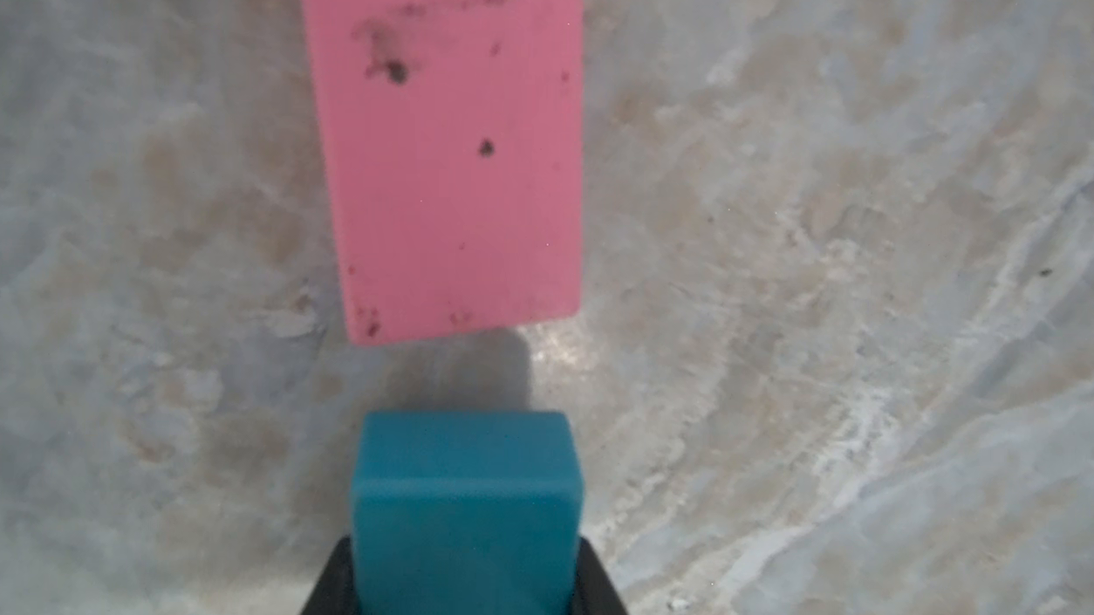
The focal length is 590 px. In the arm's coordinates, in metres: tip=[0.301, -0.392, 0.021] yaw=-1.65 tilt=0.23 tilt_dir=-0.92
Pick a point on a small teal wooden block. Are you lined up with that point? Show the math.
Small teal wooden block: at (460, 474)
Going straight down, the gripper lands at: (465, 556)
Gap right in the picture ~ -0.002 m
Gap up in the picture ~ 0.026 m
Picture right, in the arm's axes = (cos(yaw), sin(yaw)) = (cos(-1.65), sin(-1.65)) = (-0.079, -0.997)
Picture up, in the arm's axes = (-sin(yaw), cos(yaw)) = (0.997, -0.079)
Move = gap right * picture right + gap up * picture up = -0.002 * (-0.079, -0.997) + 0.026 * (0.997, -0.079) = (0.026, 0.000) m
Target = tip + move = (0.301, -0.392) + (0.026, 0.000) = (0.327, -0.392) m
Length of the move = sqrt(0.026**2 + 0.000**2) = 0.026 m
Lined up (within 0.02 m)? 0.026 >= 0.02, so no
